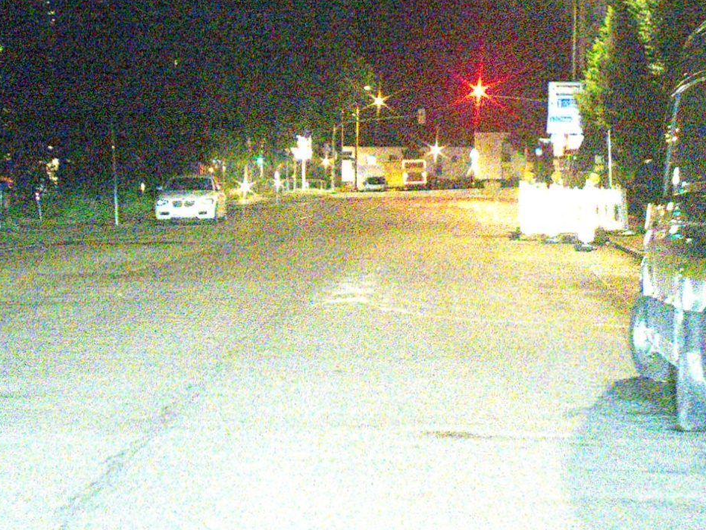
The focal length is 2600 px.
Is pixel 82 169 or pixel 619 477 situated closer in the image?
pixel 619 477

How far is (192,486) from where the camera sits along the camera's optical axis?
12.6 m

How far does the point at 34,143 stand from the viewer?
70.1 m

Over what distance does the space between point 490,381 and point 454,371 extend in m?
0.96

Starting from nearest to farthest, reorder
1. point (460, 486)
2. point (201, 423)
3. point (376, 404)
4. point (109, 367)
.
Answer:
point (460, 486) < point (201, 423) < point (376, 404) < point (109, 367)

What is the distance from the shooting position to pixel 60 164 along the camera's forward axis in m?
74.0

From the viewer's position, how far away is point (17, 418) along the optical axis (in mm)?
15946

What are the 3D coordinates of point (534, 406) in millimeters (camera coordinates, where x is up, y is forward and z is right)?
(-937, 17425, 1210)

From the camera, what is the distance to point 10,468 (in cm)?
1320

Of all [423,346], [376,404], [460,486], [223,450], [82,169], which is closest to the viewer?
[460,486]

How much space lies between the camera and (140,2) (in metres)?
79.4

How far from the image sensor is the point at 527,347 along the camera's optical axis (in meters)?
23.0

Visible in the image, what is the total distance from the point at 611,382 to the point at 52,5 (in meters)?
60.2

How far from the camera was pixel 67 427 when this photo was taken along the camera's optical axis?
50.3 feet

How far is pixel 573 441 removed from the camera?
15.2 m

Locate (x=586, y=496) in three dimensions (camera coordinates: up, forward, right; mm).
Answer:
(-1112, 12678, 1130)

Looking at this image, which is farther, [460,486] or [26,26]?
[26,26]

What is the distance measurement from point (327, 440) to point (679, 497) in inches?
107

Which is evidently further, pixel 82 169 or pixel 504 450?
pixel 82 169

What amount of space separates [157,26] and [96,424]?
63267 millimetres

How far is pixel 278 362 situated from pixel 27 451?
6.60 meters

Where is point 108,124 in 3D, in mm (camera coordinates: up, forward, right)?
(4119, 76547, -7227)

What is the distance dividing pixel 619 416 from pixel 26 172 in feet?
150
